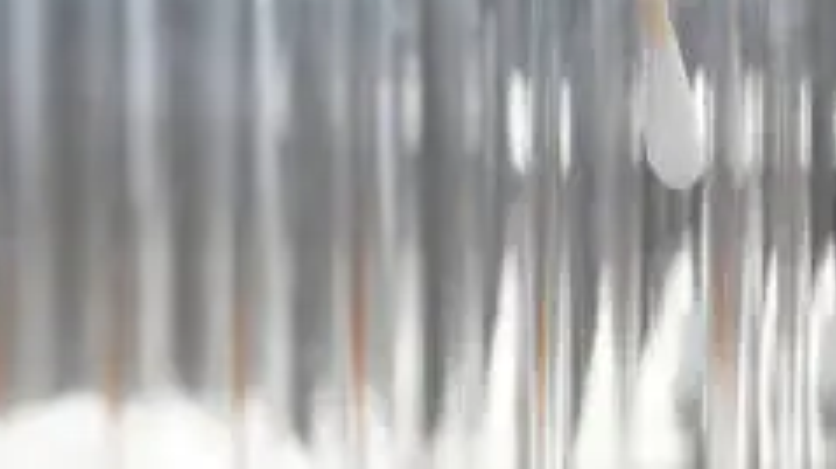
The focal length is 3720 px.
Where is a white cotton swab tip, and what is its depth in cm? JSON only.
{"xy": [669, 117], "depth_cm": 26.3}
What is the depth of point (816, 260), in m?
0.264
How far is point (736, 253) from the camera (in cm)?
26.6
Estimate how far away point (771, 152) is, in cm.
26.4
